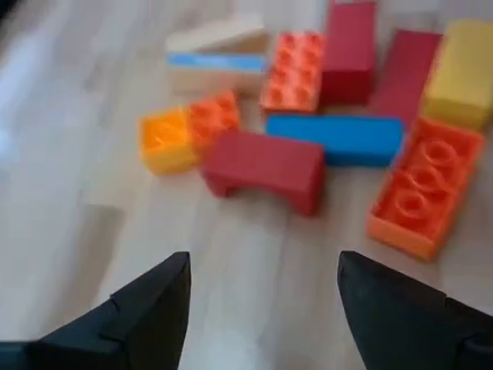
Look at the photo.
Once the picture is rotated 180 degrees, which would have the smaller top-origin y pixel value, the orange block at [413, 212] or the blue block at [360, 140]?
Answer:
The orange block.
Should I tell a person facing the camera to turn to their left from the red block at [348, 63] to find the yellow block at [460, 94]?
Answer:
Yes.
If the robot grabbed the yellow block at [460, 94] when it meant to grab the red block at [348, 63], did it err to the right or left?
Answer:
Right.
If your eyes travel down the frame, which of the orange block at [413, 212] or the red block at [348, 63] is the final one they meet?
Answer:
The orange block.
